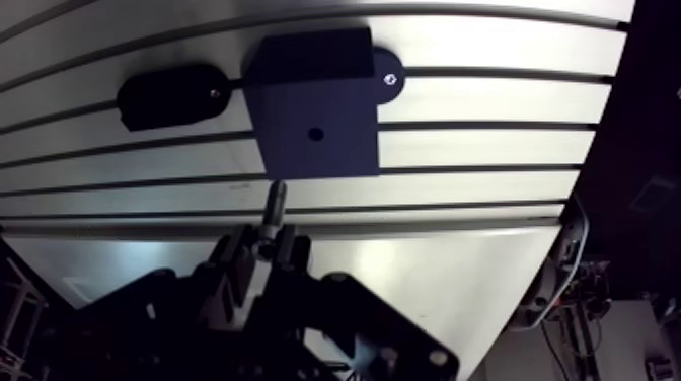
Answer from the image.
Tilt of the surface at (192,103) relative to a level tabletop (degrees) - 24°
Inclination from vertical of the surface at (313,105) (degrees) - 90°
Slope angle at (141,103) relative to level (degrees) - 38°
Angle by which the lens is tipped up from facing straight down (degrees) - 46°
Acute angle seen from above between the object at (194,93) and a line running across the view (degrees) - 2°
